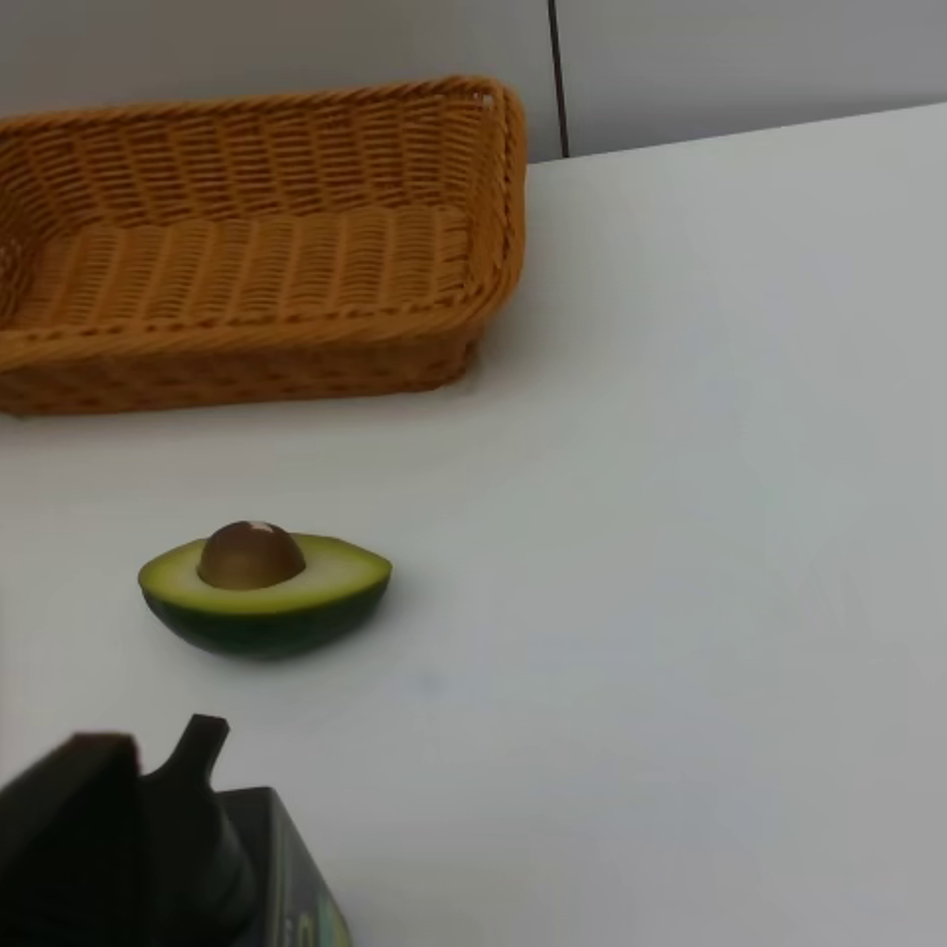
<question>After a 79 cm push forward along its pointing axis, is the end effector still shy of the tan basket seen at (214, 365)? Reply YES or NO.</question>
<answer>NO</answer>
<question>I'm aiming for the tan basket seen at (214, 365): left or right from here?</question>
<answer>Left</answer>
